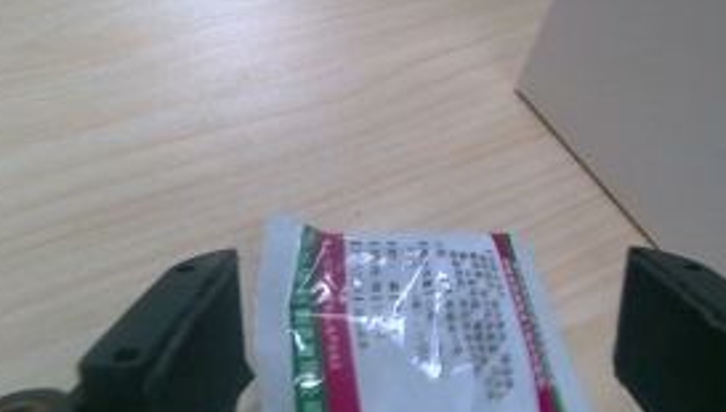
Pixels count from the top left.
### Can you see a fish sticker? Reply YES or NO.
NO

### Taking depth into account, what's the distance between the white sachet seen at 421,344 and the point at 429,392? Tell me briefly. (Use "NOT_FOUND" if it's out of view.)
Estimated: 1.3 cm.

